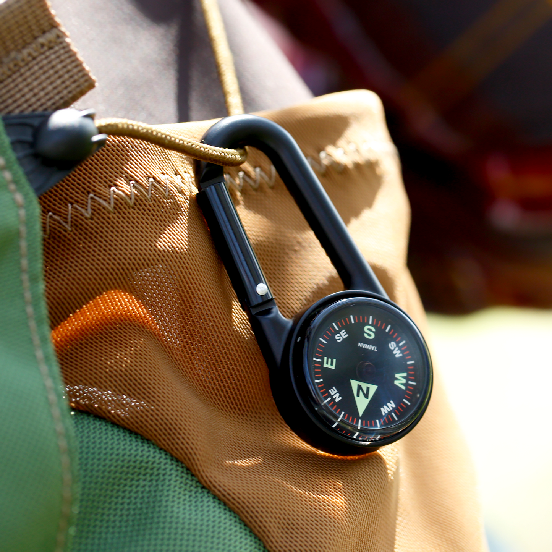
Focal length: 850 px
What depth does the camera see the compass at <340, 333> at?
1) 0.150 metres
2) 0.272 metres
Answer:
1
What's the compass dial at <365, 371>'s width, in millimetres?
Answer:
22 millimetres
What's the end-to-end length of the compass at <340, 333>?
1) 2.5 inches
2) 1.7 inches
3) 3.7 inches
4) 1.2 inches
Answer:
1
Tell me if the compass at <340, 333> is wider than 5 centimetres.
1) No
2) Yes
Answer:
1
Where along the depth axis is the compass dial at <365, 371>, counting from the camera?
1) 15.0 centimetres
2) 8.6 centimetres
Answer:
1
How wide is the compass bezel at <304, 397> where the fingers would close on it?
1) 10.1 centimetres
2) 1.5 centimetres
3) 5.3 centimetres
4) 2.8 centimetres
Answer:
4
